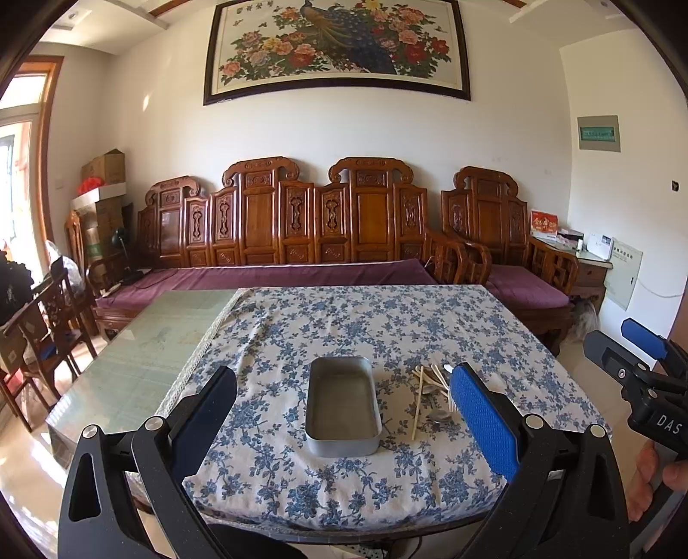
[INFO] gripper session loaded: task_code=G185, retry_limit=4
[request] Please tell me the depth of the empty metal tray near (x=342, y=406) as seen from the camera. Report lengths in feet.
[reply] 1.6 ft
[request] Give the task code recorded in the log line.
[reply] G185
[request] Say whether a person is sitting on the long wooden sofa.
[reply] No, nobody is sitting on the long wooden sofa.
[request] what's the real distance point (x=427, y=196) to point (x=242, y=169)
Report lengths in feet.
[reply] 4.0 ft
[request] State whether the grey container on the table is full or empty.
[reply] The grey container is empty.
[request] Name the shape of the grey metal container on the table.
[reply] Rectangular with rounded corners
[request] How far would I have to move to get from the flowered tablecloth near (x=365, y=327) to the empty metal tray near (x=342, y=406) in a straight line (feet)?
[reply] 1.0 ft
